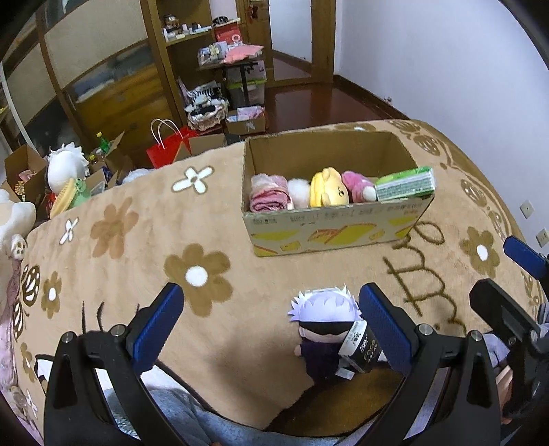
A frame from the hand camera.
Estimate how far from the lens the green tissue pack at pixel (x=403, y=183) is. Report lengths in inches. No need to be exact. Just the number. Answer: 8
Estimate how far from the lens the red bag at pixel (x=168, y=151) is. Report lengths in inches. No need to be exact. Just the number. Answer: 31
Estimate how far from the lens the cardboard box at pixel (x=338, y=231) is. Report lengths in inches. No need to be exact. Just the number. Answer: 10
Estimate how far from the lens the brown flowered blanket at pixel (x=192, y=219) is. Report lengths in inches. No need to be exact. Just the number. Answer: 14
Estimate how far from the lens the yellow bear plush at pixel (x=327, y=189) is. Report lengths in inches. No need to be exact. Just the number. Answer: 11
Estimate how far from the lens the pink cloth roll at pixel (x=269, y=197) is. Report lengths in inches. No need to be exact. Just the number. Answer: 10
